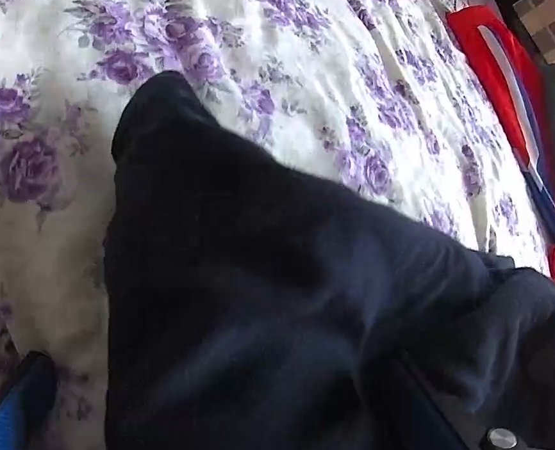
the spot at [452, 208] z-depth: 24.5 cm.
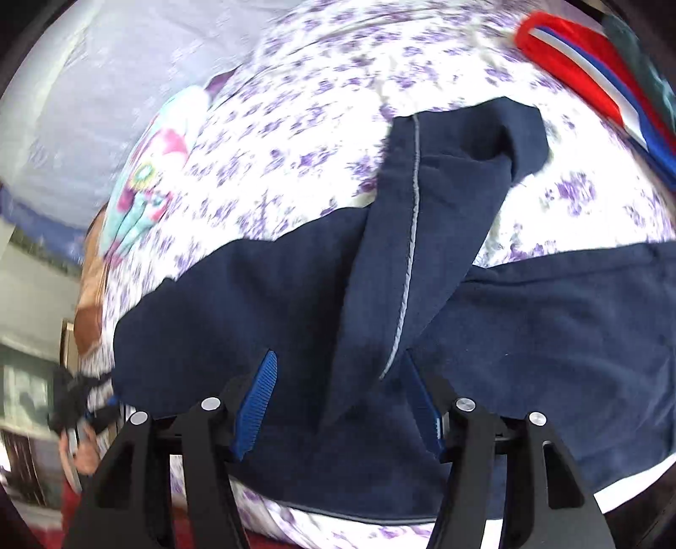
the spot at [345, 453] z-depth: 15.0 cm.
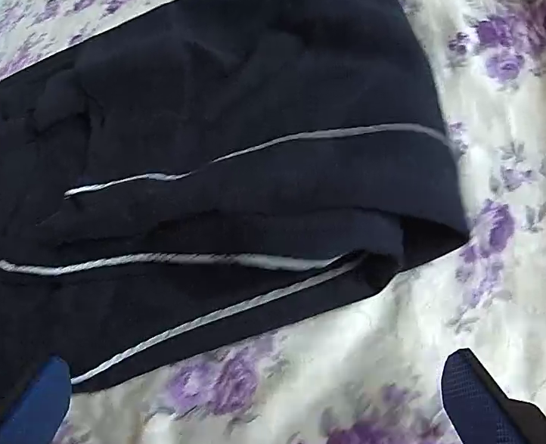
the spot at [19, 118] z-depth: 28.3 cm.
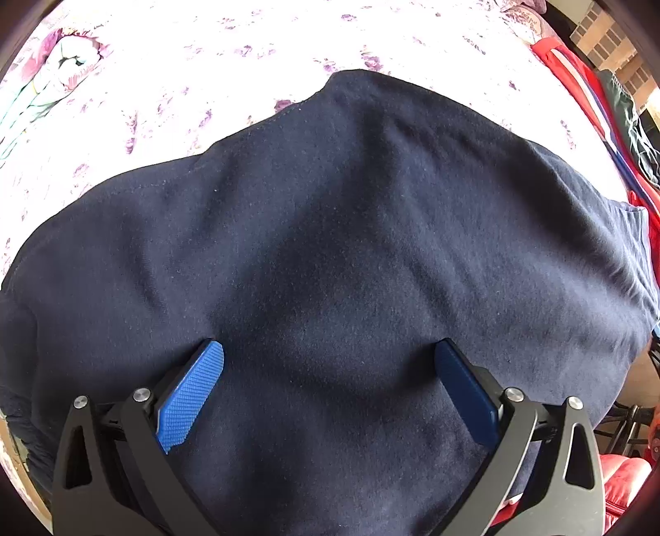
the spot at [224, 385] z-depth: 9.5 cm.
